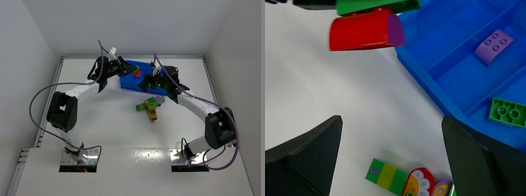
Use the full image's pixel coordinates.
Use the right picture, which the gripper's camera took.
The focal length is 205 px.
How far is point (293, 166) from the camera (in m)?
0.08
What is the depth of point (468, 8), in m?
0.38
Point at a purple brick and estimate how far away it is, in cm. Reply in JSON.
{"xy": [493, 46], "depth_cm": 32.3}
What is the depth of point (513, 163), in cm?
6.5
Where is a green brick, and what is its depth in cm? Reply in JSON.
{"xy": [508, 112], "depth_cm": 29.0}
